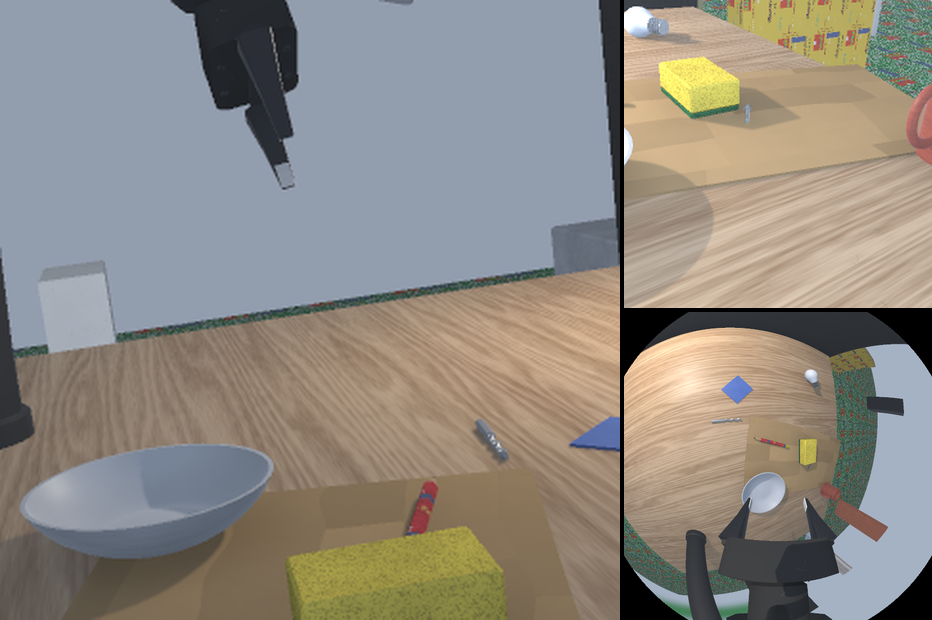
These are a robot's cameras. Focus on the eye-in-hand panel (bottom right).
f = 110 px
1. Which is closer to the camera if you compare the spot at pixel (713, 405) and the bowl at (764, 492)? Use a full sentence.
In this photo, of the spot at pixel (713, 405) and the bowl at (764, 492), the one closer to the camera is the spot at pixel (713, 405).
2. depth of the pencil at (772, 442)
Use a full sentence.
Seen from the camera, the pencil at (772, 442) lies at a depth of 337 millimetres.
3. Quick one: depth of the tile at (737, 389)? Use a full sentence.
Looking through the camera, the tile at (737, 389) is about 244 millimetres away.
